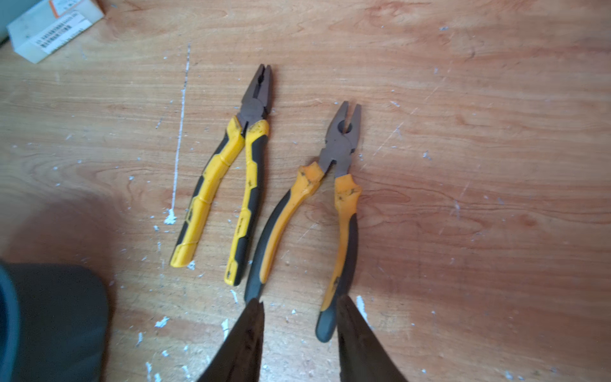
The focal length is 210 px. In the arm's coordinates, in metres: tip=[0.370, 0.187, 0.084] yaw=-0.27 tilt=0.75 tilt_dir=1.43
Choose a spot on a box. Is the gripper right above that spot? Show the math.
Box: at (54, 21)
Going straight down, the gripper lands at: (311, 286)
Offset right in the picture ≈ -0.287 m
Offset up in the picture ≈ 0.254 m
Picture right, in the arm's axes = (cos(yaw), sin(yaw)) = (cos(-0.27), sin(-0.27)) = (0.964, -0.267)
Picture up, in the arm's axes = (-sin(yaw), cos(yaw)) = (0.267, 0.964)
Move = offset right × picture right + offset up × picture up = -0.287 × (0.964, -0.267) + 0.254 × (0.267, 0.964) = (-0.209, 0.321) m
Goal = tip + move = (0.370, 0.187) + (-0.209, 0.321) = (0.161, 0.508) m
Length of the move = √((-0.209)² + 0.321²) = 0.383 m
Lined up (within 0.02 m)? 0.383 ≥ 0.02, so no
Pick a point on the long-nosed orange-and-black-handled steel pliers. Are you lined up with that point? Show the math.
Long-nosed orange-and-black-handled steel pliers: at (342, 134)
Going straight down, the gripper lands at: (311, 286)
Offset right in the picture ≈ 0.027 m
Offset up in the picture ≈ 0.108 m
Picture right, in the arm's axes = (cos(yaw), sin(yaw)) = (cos(-0.27), sin(-0.27)) = (0.964, -0.267)
Picture up, in the arm's axes = (-sin(yaw), cos(yaw)) = (0.267, 0.964)
Move = offset right × picture right + offset up × picture up = 0.027 × (0.964, -0.267) + 0.108 × (0.267, 0.964) = (0.055, 0.097) m
Goal = tip + move = (0.370, 0.187) + (0.055, 0.097) = (0.425, 0.284) m
Length of the move = √(0.055² + 0.097²) = 0.112 m
Lined up (within 0.02 m)? 0.112 ≥ 0.02, so no
